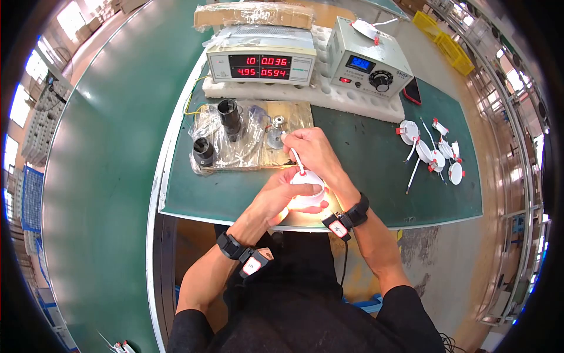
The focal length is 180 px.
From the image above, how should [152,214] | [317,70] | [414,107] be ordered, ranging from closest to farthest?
[152,214] → [317,70] → [414,107]

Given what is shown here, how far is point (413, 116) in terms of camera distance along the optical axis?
0.451m

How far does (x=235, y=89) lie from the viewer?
39.4 centimetres

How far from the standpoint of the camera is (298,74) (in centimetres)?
33.0

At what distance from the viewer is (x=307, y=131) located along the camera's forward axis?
0.334 metres

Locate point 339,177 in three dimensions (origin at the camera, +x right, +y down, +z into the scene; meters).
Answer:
(0.100, 0.005, 0.296)

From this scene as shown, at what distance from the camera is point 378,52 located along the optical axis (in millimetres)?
295

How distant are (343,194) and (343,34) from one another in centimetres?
35.3

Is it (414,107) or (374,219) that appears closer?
(374,219)

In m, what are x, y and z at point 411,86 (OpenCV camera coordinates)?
(0.486, -0.325, 0.481)

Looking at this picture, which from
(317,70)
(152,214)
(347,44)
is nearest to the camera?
(347,44)

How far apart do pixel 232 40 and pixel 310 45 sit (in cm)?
16.1

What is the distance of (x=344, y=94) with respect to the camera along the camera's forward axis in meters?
0.402

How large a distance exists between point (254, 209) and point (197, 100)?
34.3 centimetres

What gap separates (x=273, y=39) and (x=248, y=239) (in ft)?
1.268

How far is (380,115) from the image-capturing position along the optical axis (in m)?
0.411

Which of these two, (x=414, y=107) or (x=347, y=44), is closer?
(x=347, y=44)

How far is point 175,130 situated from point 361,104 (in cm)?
48.3

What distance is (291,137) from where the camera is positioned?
33.8cm

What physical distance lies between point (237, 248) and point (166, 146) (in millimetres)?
323

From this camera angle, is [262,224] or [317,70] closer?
[262,224]

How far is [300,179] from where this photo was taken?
33.4 cm

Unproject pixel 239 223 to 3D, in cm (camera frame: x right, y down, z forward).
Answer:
(-6.7, 8.1, 28.4)
